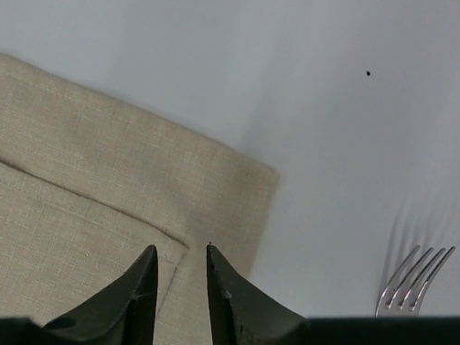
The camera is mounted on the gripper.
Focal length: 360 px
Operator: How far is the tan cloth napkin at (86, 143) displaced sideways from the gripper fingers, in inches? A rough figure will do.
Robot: Best guess: 2 inches to the left.
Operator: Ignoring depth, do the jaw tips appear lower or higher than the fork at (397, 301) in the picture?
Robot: The jaw tips are higher in the picture.
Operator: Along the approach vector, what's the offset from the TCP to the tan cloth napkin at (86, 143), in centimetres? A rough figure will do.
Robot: About 6 centimetres along the axis.
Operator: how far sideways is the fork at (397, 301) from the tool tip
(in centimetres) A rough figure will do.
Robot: Estimate: 12 centimetres to the right.
